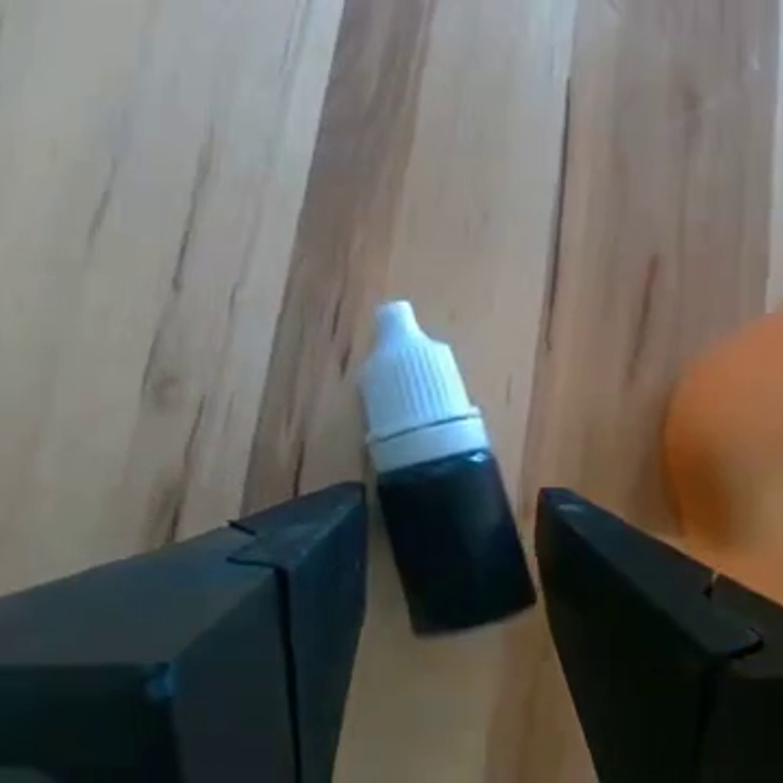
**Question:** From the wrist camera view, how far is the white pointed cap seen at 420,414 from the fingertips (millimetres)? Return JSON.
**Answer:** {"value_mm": 19}

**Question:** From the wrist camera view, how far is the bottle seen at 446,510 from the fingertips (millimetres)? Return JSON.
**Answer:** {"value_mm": 13}

